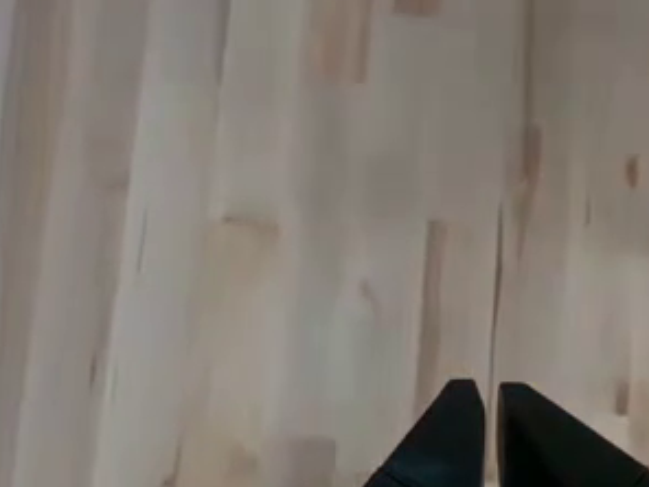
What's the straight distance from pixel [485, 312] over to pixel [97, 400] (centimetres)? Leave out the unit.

22.9

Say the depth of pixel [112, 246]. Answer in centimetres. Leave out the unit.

43.8

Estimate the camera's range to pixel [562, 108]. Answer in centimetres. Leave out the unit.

44.0

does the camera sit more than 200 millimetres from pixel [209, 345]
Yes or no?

yes

